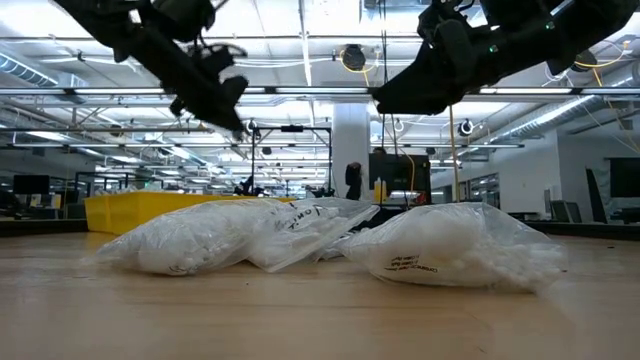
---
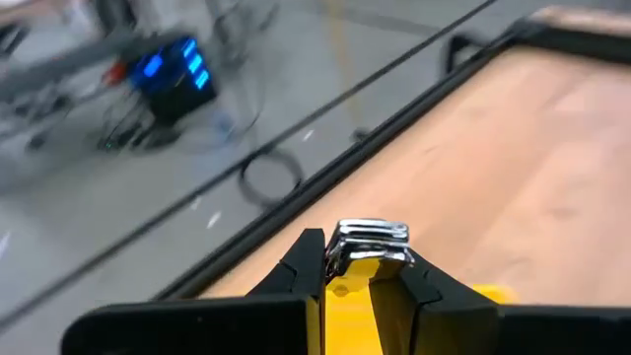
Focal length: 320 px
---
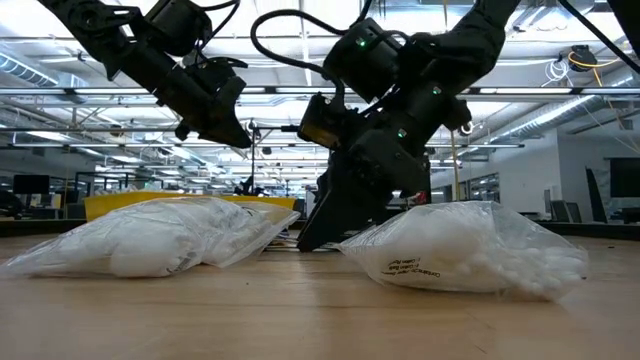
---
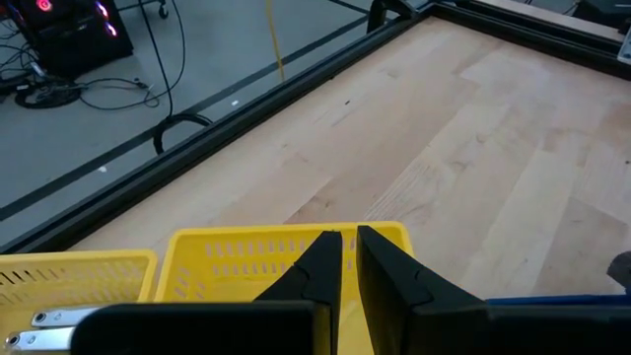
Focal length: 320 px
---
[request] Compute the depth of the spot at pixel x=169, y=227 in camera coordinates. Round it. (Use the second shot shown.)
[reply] The camera is 5 ft from the spot at pixel x=169, y=227.
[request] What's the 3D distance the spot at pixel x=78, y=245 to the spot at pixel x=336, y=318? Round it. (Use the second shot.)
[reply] ~6 ft
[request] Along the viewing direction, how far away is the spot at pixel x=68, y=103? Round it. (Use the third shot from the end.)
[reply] 7 ft or so.
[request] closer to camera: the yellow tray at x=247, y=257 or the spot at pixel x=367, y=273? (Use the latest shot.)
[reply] The closer one is the spot at pixel x=367, y=273.
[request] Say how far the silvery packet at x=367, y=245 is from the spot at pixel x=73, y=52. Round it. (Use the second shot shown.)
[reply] Estimated: 8 ft.
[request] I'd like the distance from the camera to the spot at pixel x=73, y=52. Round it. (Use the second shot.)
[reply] It's 6 ft away.
